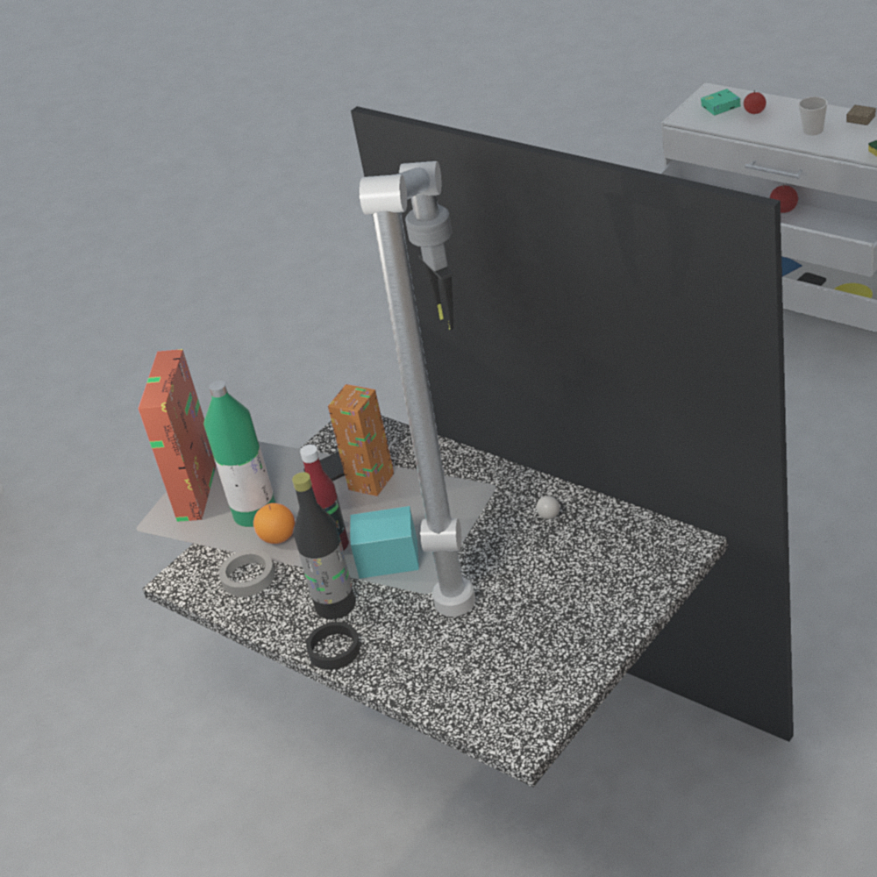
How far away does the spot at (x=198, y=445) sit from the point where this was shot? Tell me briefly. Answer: The spot at (x=198, y=445) sits about 3.16 m away.
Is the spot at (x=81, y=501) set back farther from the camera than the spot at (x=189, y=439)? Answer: Yes
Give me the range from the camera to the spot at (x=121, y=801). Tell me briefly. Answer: About 3.60 m from the camera.
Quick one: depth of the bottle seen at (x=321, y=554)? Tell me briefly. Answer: It's about 2.78 m away.
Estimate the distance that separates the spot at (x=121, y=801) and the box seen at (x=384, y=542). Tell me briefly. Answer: Estimated: 1.13 m.
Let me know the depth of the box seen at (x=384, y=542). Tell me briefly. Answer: It's roughly 2.89 m from the lens.
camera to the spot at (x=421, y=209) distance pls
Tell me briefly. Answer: It's about 2.71 m away.
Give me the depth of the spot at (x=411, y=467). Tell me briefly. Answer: It's about 3.17 m away.
